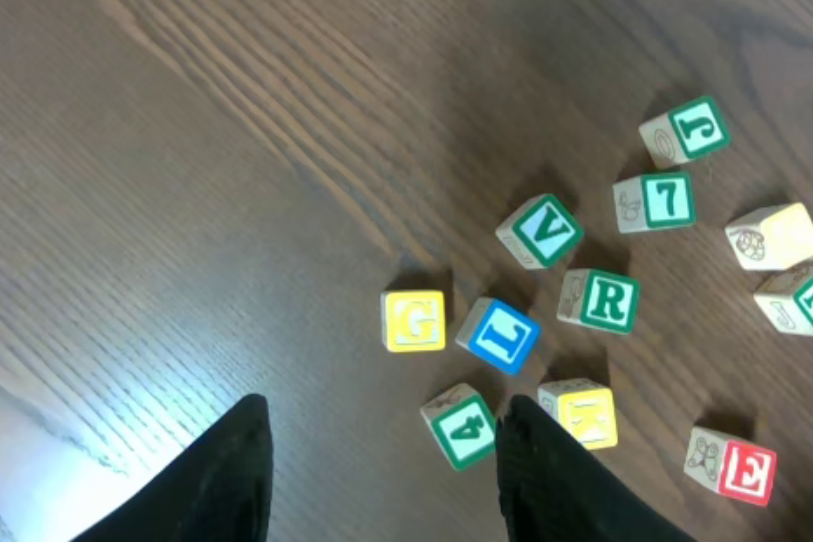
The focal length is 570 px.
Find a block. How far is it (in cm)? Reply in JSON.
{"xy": [499, 331], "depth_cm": 29.4}
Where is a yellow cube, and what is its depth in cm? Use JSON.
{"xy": [414, 316], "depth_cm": 29.1}
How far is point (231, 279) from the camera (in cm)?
31.4
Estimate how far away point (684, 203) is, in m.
0.309
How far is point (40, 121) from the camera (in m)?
0.311
